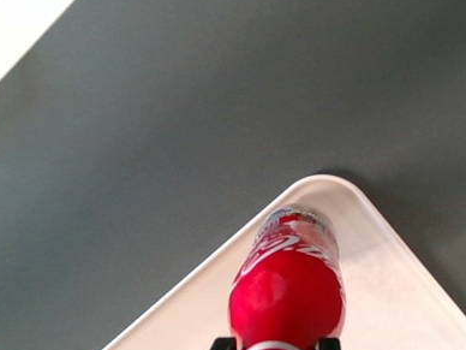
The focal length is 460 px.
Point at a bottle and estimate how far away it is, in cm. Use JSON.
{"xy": [287, 297], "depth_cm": 15.6}
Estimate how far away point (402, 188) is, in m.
0.300
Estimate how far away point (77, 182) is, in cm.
33.9
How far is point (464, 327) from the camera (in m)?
0.303
